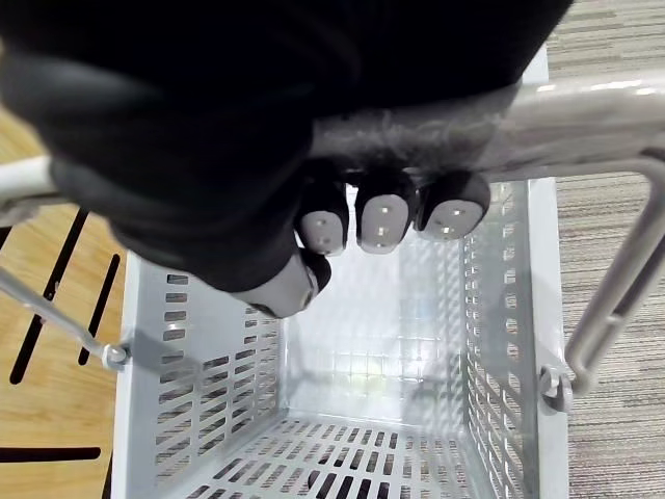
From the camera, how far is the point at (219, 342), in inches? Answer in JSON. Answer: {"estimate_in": 11.3}
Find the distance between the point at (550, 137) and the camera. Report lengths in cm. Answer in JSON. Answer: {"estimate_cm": 6.2}
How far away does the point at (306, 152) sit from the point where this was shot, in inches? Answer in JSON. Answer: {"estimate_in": 2.6}
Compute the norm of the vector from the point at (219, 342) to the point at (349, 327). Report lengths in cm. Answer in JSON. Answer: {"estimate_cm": 15.2}
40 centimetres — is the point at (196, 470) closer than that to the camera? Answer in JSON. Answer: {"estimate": true}
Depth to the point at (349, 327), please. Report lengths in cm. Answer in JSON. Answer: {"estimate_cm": 37.2}
